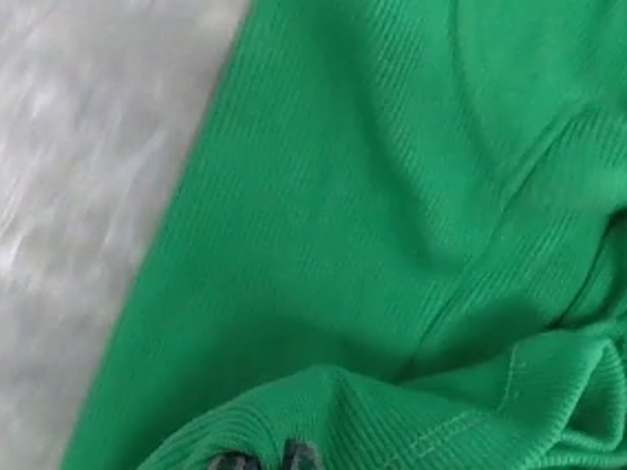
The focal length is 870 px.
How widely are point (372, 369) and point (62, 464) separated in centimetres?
7.8

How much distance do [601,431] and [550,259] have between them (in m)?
0.048

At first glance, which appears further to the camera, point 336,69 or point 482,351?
point 482,351

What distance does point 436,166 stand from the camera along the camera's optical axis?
20.0 centimetres

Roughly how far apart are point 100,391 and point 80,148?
5.5cm

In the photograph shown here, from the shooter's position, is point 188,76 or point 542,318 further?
point 542,318

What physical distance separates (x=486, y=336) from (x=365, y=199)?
5.0 centimetres

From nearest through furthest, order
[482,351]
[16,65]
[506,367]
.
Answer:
[16,65] < [506,367] < [482,351]

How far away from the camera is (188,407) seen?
0.656 feet

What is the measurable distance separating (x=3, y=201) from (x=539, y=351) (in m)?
0.116

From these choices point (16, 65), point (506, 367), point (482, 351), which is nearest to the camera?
point (16, 65)

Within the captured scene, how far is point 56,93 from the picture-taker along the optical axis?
0.172 meters

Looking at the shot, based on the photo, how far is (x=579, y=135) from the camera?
0.209m

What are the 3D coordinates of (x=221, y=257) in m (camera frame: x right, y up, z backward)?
(-0.020, -0.005, -0.194)

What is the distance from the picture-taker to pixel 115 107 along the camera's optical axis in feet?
0.578

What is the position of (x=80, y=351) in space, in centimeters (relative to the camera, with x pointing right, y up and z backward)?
(-5.2, -2.6, -19.2)

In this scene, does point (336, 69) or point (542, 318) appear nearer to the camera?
point (336, 69)

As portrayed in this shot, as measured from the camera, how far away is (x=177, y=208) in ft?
0.615

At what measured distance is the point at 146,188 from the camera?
18.4 cm

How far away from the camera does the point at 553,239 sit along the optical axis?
21.7 cm

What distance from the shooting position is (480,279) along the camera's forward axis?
215 millimetres

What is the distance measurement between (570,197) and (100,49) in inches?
4.48

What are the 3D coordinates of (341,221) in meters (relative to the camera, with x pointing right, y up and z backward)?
(0.006, 0.003, -0.200)
